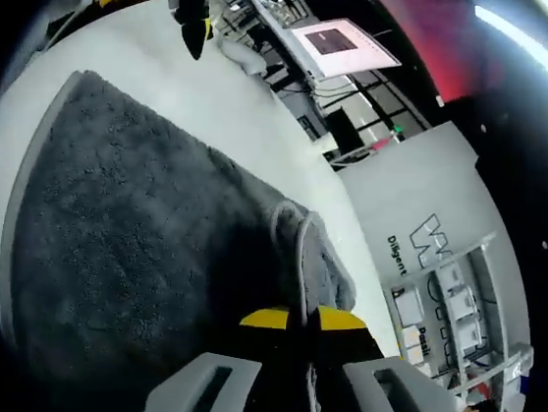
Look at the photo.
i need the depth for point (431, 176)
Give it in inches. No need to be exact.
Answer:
Somewhere near 85 in.
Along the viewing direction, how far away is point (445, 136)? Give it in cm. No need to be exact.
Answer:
Roughly 208 cm.
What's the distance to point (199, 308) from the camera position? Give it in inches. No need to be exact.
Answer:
Looks like 4 in.
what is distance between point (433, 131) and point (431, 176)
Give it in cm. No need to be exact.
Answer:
Approximately 71 cm.
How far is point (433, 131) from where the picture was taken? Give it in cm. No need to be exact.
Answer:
Roughly 218 cm from the viewpoint.
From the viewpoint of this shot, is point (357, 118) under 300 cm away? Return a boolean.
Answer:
False
